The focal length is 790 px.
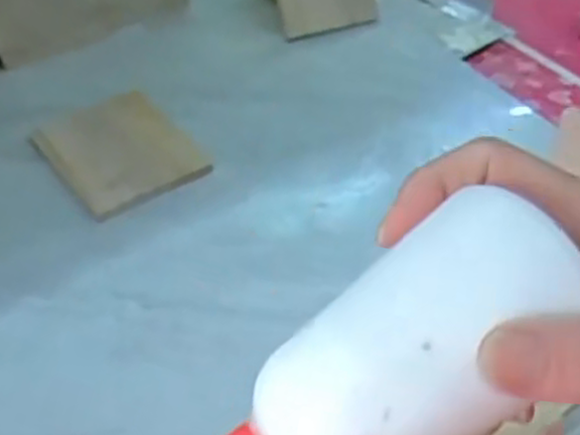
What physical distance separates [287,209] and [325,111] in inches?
4.05

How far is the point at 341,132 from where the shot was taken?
587mm

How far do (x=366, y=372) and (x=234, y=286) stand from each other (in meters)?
0.27

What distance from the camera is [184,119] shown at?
1.955ft

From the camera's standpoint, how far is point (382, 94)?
0.61 m

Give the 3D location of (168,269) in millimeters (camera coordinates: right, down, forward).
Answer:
(-74, 32, 487)

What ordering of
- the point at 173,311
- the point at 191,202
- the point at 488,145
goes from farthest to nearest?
the point at 191,202 > the point at 173,311 > the point at 488,145

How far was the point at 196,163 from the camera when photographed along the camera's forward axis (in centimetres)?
55.9

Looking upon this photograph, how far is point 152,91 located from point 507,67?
30.6 centimetres

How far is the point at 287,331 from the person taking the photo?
452mm

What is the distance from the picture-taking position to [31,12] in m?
0.64

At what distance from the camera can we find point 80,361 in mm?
441

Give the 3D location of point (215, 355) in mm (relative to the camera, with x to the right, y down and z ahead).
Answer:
(-41, 75, 438)

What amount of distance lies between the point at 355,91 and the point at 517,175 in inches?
14.56

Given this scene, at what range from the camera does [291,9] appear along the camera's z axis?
2.364 ft

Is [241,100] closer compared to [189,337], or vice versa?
[189,337]

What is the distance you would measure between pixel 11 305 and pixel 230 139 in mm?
193

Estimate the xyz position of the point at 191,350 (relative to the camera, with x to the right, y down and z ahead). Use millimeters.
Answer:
(-54, 73, 440)

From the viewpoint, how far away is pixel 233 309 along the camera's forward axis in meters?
0.47

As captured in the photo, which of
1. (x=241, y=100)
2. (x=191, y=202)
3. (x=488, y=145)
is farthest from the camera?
(x=241, y=100)

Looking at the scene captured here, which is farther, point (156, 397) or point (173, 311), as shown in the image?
point (173, 311)

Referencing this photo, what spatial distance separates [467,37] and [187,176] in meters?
0.31

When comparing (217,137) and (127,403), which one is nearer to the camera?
(127,403)
